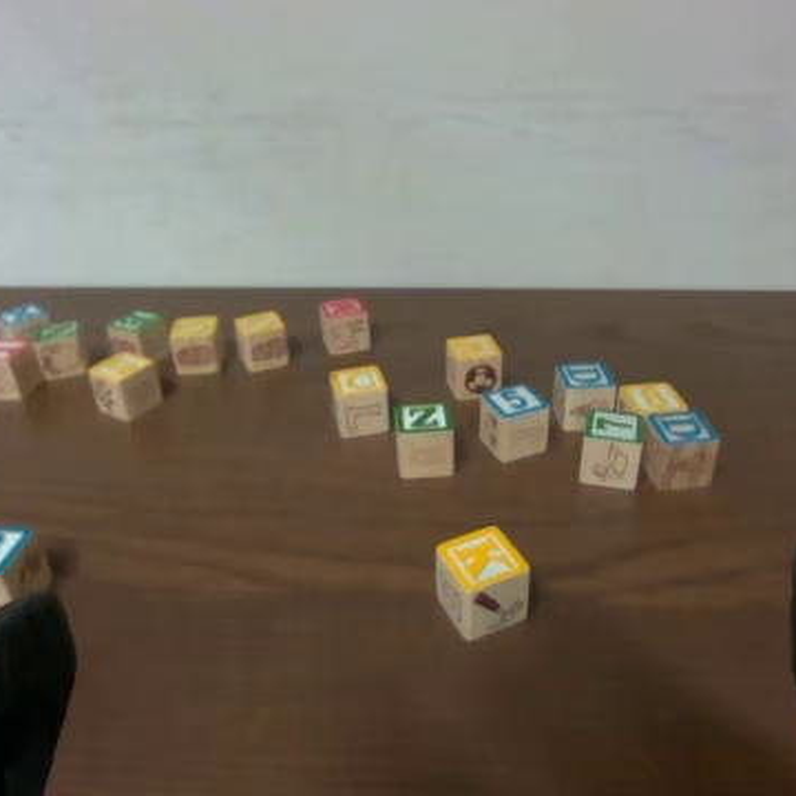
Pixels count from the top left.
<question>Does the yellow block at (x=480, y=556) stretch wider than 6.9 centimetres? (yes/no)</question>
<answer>no</answer>
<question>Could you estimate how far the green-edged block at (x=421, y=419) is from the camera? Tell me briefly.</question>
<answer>Depth: 39.0 centimetres.</answer>
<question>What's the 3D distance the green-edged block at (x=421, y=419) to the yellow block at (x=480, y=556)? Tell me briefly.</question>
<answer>Approximately 10.8 centimetres.</answer>
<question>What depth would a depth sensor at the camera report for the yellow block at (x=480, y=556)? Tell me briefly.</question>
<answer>30.1 centimetres from the camera.</answer>
